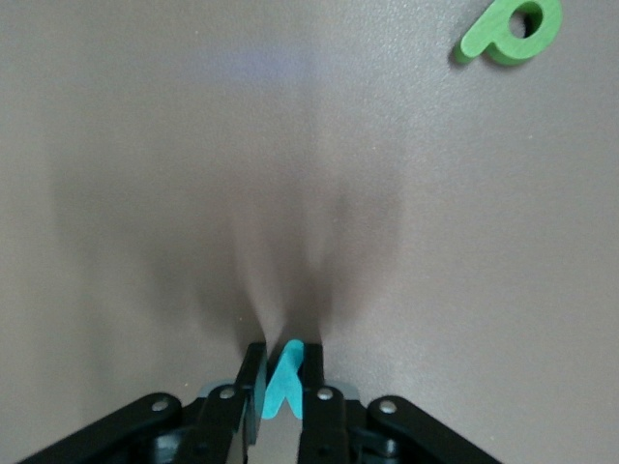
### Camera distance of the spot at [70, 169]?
14.3 cm

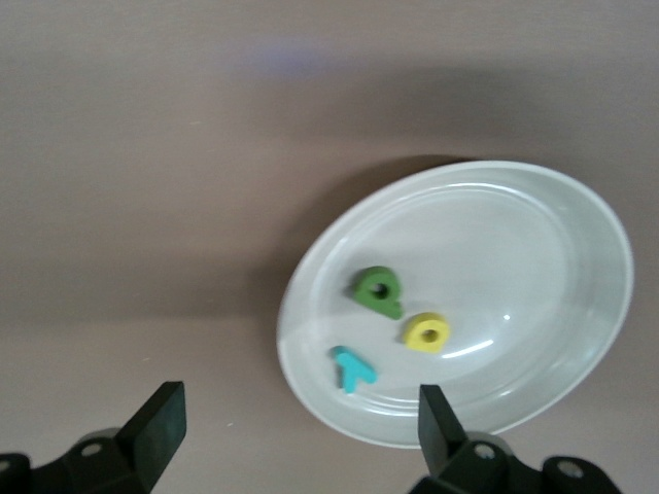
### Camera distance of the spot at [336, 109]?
18.7 cm

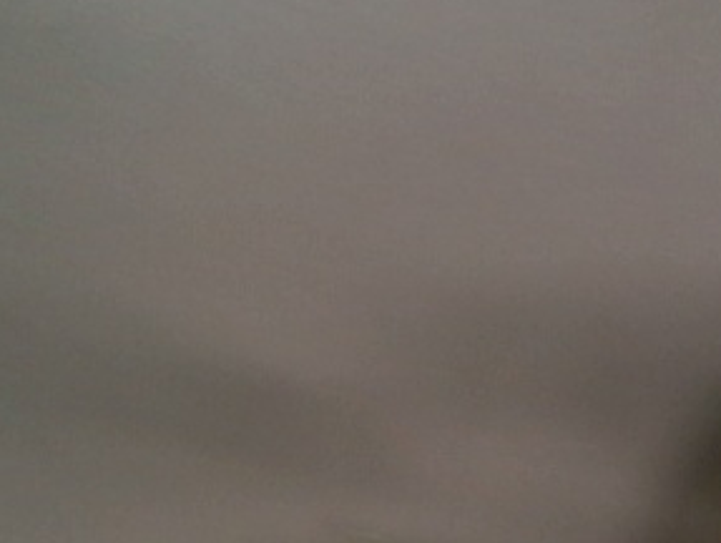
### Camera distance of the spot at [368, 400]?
24.6 cm

